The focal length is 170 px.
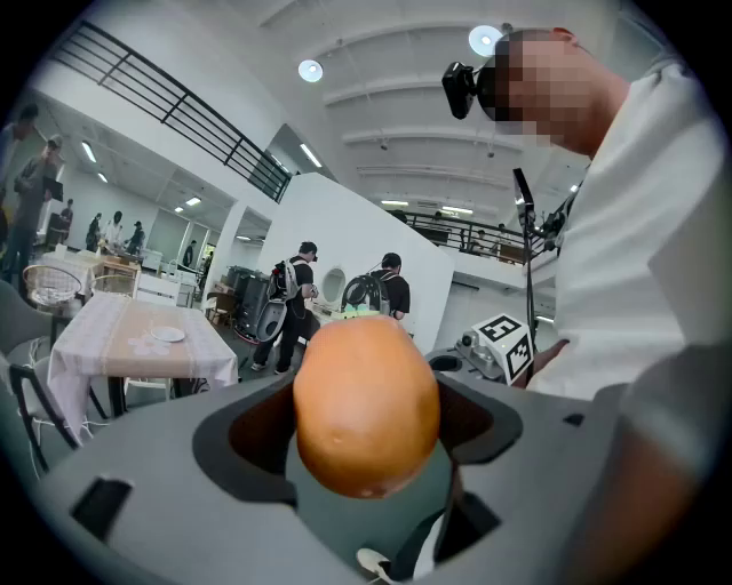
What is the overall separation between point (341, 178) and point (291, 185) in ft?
8.03

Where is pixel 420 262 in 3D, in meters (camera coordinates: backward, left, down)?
(-2.457, -0.786, -0.427)

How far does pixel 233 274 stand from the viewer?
273.7cm

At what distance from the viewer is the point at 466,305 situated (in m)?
4.15

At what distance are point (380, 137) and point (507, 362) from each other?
6.15 metres

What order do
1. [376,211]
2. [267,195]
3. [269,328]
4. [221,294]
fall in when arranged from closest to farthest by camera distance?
[269,328] → [221,294] → [376,211] → [267,195]

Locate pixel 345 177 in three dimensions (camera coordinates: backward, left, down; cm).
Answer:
(-565.1, 76.3, -417.8)

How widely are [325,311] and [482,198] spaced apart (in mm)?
6794

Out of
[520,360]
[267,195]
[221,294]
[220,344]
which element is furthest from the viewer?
[267,195]

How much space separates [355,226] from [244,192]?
255.5 centimetres

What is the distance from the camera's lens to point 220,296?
2055 mm

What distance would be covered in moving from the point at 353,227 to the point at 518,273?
3787 millimetres

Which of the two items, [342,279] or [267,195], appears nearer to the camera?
[342,279]

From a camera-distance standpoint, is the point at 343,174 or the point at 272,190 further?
the point at 343,174

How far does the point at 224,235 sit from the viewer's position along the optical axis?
9.304 feet

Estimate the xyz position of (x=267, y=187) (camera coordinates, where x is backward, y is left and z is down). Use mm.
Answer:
(-3469, 2405, -2500)

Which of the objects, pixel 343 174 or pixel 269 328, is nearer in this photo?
pixel 269 328

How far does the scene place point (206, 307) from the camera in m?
1.96

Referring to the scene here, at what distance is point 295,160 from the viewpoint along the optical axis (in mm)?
4501

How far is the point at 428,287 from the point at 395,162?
5334 mm

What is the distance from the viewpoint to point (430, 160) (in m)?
4.69

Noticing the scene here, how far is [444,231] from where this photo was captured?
13.281ft

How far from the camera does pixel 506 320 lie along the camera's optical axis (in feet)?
0.73
